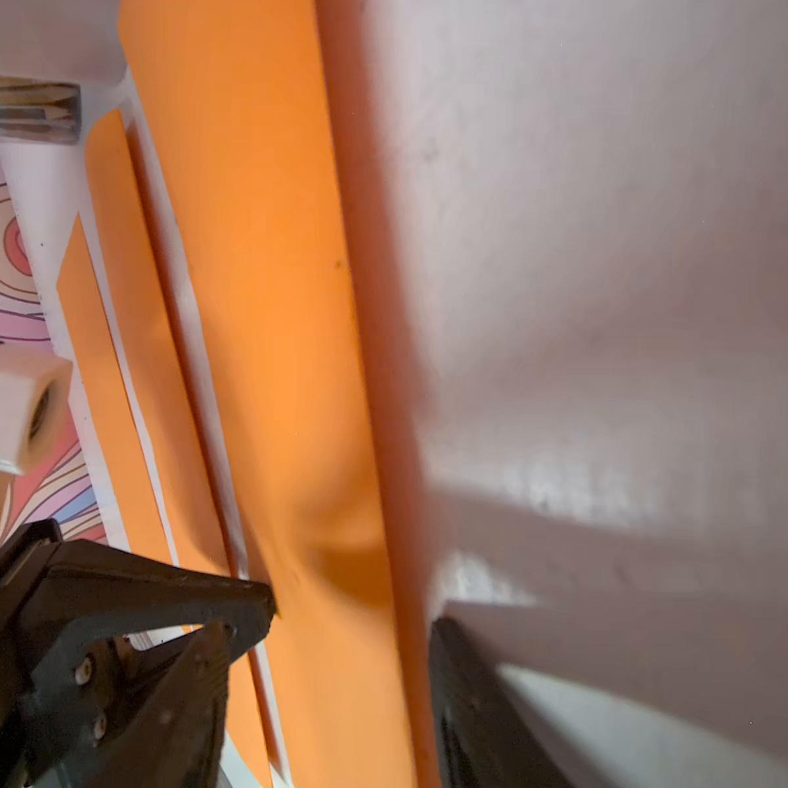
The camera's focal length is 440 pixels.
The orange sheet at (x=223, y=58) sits 117 millimetres from the gripper's fingertips.
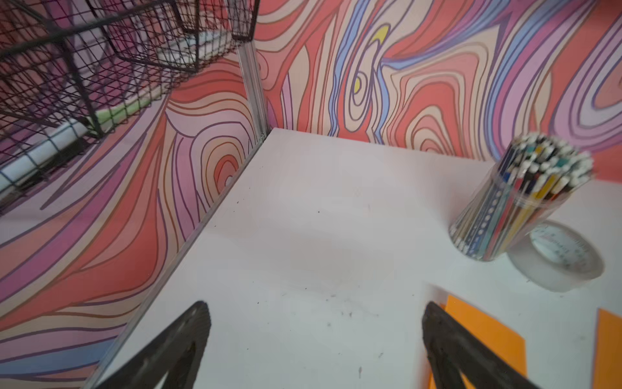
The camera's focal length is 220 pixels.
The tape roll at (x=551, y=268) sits 422 millimetres from the gripper's fingertips.
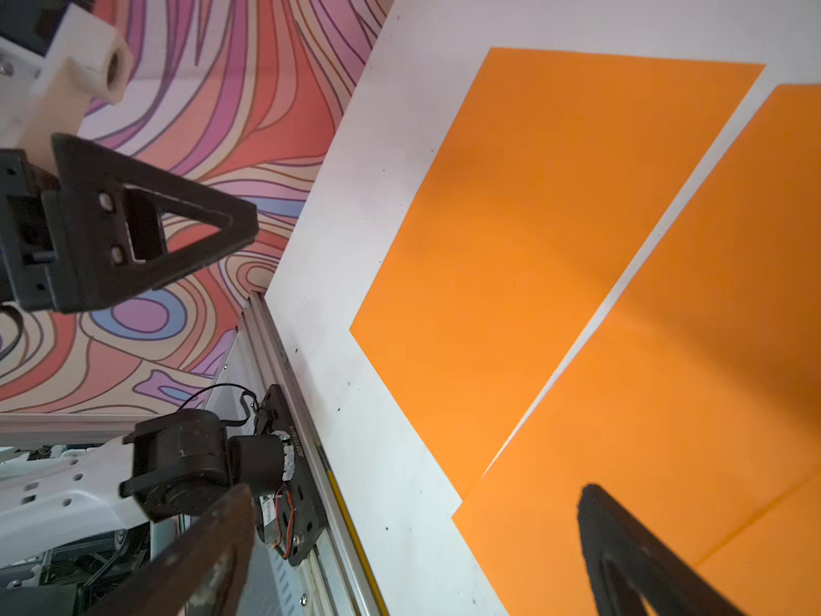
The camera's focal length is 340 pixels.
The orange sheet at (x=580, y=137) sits 246 millimetres from the gripper's fingertips.
